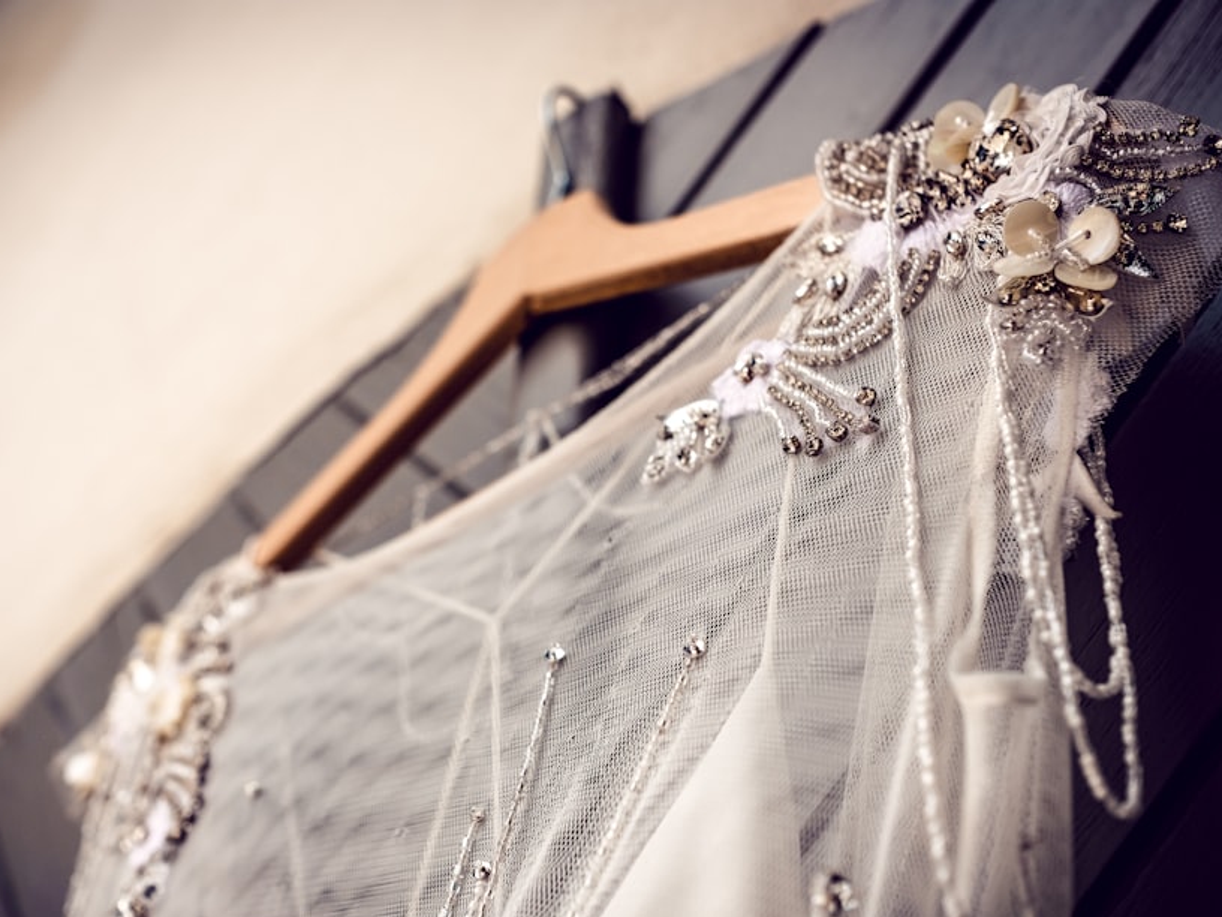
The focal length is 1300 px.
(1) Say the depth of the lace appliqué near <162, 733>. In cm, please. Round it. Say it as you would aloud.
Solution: Fifty-four centimetres
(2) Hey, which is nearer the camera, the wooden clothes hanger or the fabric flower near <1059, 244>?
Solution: The fabric flower
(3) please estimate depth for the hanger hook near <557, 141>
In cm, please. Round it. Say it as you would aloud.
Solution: Sixty-one centimetres
